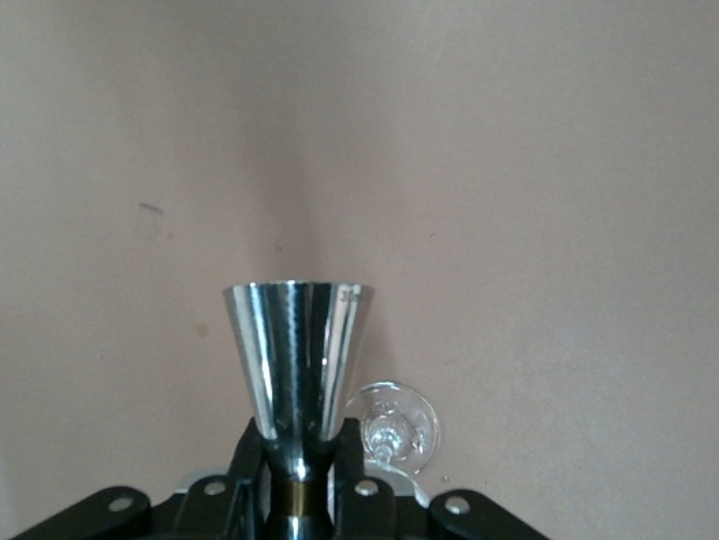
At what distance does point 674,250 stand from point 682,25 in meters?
0.132

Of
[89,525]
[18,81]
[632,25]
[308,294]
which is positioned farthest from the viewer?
[18,81]

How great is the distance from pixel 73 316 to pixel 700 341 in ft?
1.408

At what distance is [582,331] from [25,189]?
409mm

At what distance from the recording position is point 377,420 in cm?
36.1

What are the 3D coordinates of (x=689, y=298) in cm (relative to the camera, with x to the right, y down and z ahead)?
(20.0, 1.8, 32.8)

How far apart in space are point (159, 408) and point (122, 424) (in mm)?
35

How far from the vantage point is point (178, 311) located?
37.8 centimetres

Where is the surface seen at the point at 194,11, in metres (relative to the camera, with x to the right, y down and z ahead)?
(-0.113, -0.177, 0.357)

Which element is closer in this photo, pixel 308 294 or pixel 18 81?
pixel 308 294

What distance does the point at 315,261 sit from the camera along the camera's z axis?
36.0cm

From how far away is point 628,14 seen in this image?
12.56 inches

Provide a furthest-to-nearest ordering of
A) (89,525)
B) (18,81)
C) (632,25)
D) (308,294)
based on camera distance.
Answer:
(18,81) > (632,25) > (308,294) > (89,525)

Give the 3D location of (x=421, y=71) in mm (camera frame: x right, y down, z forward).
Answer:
(39, -126, 339)

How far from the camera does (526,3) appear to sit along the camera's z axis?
0.327m

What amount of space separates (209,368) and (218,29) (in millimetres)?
237

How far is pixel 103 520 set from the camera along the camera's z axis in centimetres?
10.3

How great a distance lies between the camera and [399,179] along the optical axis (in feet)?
1.139

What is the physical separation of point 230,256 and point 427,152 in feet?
0.497

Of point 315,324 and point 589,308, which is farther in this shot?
point 589,308

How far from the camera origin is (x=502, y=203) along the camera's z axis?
33.9 centimetres

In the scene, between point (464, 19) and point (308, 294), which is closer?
point (308, 294)

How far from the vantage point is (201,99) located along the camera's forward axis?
362mm
